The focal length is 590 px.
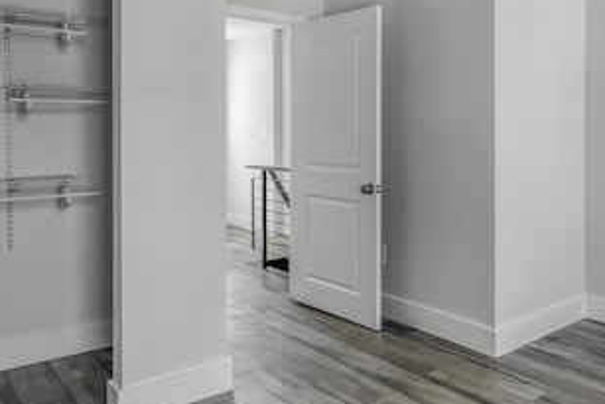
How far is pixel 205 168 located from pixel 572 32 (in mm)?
2385

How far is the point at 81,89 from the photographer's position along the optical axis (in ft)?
11.9

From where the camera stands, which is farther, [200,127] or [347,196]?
[347,196]

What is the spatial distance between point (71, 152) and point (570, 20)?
121 inches

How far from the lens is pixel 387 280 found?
4.01 m

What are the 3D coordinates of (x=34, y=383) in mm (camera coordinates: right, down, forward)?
(-1270, 872, 3369)

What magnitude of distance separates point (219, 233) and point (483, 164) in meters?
1.44

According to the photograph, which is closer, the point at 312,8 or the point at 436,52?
the point at 436,52

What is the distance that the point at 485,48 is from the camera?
3.11 metres

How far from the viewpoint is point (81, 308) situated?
3777mm

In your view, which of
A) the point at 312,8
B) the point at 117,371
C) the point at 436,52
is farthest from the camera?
the point at 312,8

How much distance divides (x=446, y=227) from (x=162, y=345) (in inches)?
64.5

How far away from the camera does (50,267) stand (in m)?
3.67

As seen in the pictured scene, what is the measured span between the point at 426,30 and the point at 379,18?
302 mm

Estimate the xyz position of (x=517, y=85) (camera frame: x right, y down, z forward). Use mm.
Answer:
(1225, -662, 3190)

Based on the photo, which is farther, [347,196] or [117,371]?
[347,196]

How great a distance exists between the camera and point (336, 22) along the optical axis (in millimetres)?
3879

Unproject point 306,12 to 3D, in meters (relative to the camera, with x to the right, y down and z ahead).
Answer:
(0.04, -1.41, 4.37)

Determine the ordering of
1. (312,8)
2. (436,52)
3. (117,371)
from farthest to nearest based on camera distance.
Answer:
(312,8) → (436,52) → (117,371)

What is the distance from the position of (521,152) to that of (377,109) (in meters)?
0.91

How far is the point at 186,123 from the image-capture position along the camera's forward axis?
291 centimetres

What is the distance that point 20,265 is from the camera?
3.60 metres

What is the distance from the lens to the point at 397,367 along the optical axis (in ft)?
10.5
